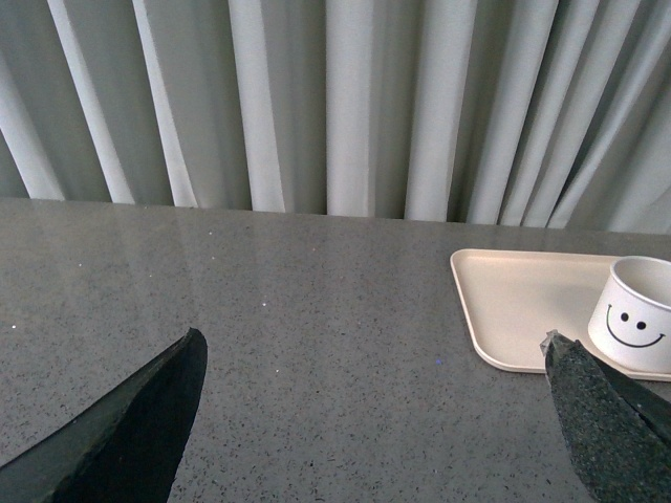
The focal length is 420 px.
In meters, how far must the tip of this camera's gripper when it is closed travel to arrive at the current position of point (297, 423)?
0.281

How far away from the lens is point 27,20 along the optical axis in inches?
23.42

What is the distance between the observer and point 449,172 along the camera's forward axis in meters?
0.643

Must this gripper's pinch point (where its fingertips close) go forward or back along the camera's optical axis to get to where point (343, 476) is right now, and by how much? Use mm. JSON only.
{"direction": "forward", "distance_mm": 212}

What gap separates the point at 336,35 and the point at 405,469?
0.507 meters

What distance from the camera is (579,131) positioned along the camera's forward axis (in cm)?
57.6

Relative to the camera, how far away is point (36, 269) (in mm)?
555

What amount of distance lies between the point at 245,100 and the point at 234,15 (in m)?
0.108

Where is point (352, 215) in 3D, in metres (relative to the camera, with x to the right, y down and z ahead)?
(0.031, -0.071, 0.703)

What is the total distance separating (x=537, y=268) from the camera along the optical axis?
0.567m

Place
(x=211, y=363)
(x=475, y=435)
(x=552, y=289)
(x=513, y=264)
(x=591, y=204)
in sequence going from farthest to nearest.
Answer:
(x=591, y=204), (x=513, y=264), (x=552, y=289), (x=211, y=363), (x=475, y=435)

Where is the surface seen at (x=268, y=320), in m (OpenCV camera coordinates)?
(-0.073, 0.070, 0.469)

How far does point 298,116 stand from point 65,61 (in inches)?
14.21

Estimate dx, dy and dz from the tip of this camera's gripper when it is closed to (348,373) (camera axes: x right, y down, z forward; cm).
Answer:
(0.5, 9.0, 30.1)

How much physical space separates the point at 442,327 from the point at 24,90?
70.8cm

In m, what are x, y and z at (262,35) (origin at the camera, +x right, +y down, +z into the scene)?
(-0.092, -0.287, 0.537)

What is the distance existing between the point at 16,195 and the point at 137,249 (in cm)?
35.7

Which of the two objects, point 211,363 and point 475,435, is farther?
point 211,363

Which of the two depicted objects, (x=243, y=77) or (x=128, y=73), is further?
(x=128, y=73)

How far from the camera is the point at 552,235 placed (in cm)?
65.2

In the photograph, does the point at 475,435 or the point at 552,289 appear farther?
the point at 552,289

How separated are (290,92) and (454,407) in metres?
0.474

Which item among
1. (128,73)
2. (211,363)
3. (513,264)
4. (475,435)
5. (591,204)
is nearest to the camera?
(475,435)

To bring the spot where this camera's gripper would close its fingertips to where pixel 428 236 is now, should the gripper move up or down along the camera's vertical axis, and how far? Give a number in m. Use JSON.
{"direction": "up", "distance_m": 0.054}

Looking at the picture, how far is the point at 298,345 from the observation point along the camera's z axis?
0.434 m

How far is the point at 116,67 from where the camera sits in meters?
0.614

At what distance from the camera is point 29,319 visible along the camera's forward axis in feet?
1.534
